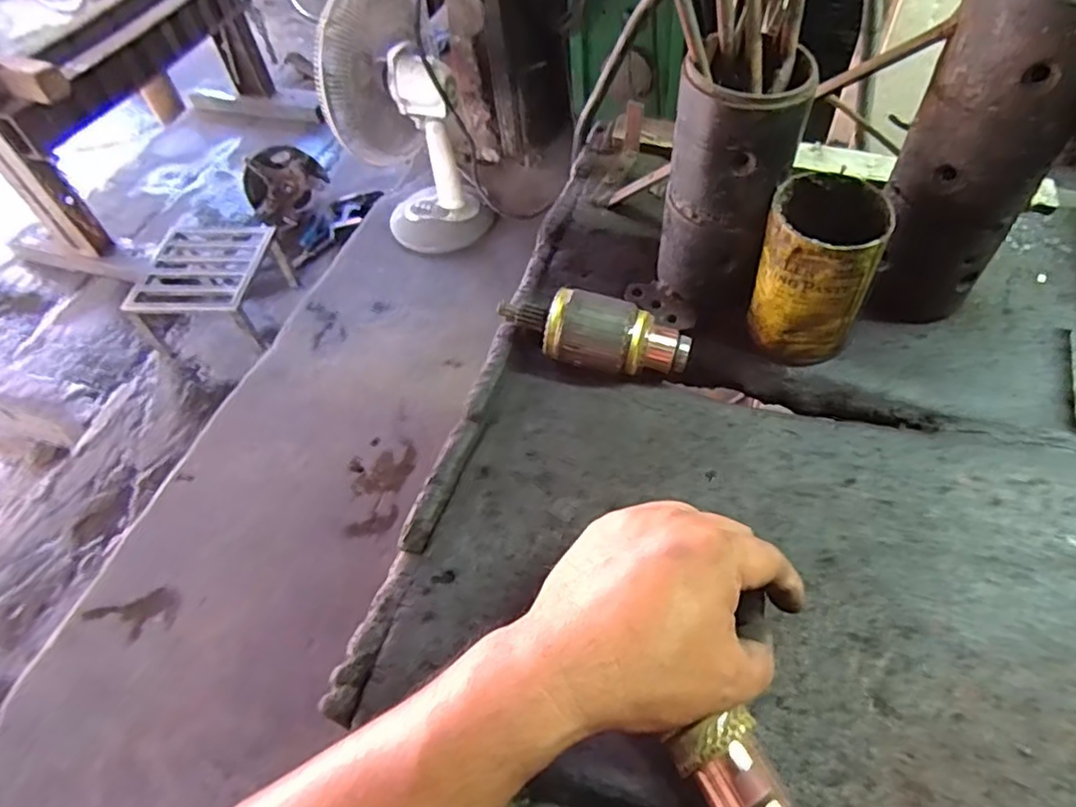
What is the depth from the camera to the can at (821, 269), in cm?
44.5
